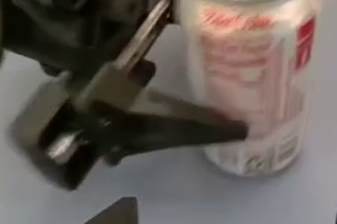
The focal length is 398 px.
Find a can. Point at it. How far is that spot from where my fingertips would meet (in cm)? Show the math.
Where the fingertips would meet: pixel (243, 220), depth ≈ 10.9 cm
Can: pixel (251, 53), depth ≈ 16.6 cm
Ahead = object depth - fingertip depth = 16.6 - 10.9 = 5.7 cm
Right of the fingertips ≈ 0.9 cm
Down from the fingertips ≈ -6.0 cm
Total distance = sqrt(ahead^2 + right^2 + down^2) = sqrt(5.7^2 + 0.9^2 + (-6.0)^2) = 8.3 cm
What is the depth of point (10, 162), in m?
0.271
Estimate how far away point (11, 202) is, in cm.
25.1
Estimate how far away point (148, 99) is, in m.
0.186
